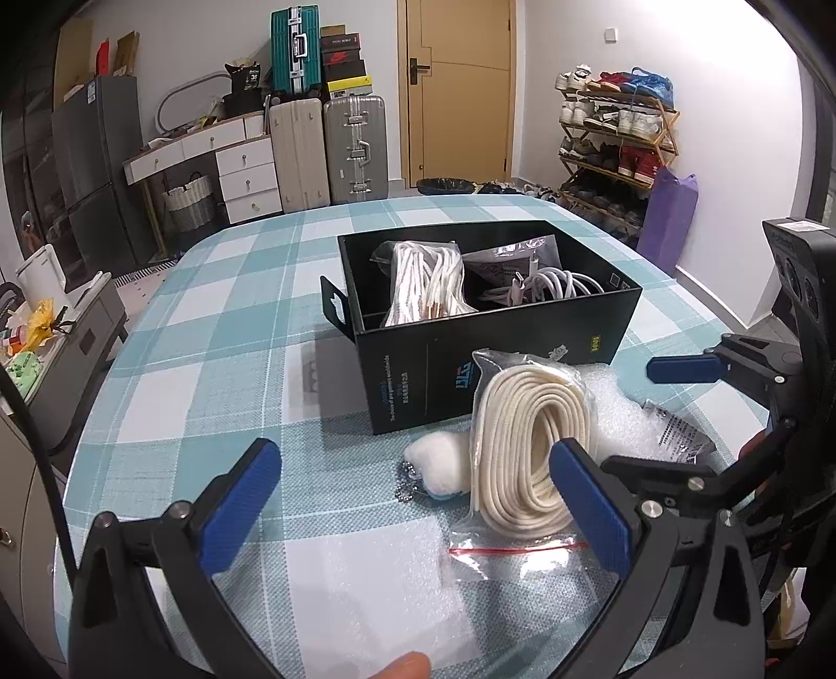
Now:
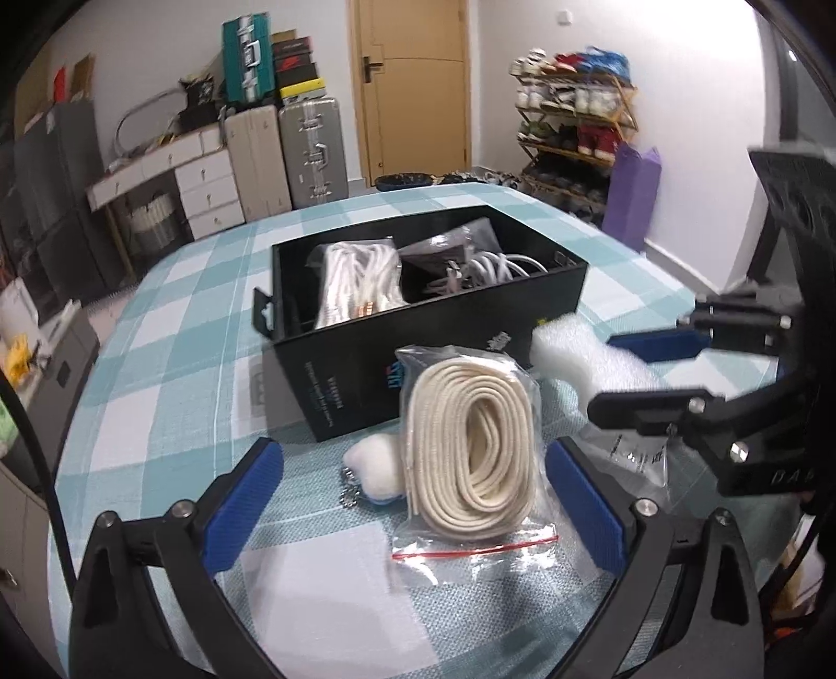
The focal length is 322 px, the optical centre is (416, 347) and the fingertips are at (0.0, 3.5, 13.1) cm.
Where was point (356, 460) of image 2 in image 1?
[418, 456]
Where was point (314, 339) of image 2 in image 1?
[392, 334]
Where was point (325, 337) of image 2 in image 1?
[403, 333]
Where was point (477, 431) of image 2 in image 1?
[540, 435]
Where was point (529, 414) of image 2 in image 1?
[588, 423]
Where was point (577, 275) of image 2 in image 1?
[630, 298]
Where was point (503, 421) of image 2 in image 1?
[565, 427]
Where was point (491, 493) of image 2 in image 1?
[546, 494]
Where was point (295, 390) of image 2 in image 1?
[366, 382]
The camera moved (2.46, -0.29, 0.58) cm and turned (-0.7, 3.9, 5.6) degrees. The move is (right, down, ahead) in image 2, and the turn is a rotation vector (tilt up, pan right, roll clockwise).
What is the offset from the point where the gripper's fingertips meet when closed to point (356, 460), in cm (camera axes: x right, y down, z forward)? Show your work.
Same point in image 1: (418, 456)
Lens distortion: too large to triangulate
Depth ~ 14.2 cm
Right of the camera ~ -2.8 cm
Down from the camera ~ 5.3 cm
From the fingertips = (right, down, depth) - fingertips = (-2.8, 5.3, 14.2) - (0.0, 3.5, 13.1) = (-2.8, 1.8, 1.1) cm
Is that point where the fingertips would close? no
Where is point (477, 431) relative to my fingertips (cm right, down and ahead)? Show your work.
Same point in image 1: (540, 435)
Lens distortion: too large to triangulate
Depth ~ 13.2 cm
Right of the camera ~ 2.6 cm
Down from the camera ~ 3.6 cm
From the fingertips = (right, down, depth) - fingertips = (2.6, 3.6, 13.2) - (0.0, 3.5, 13.1) = (2.6, 0.1, 0.1) cm
Is that point where the fingertips would close? maybe
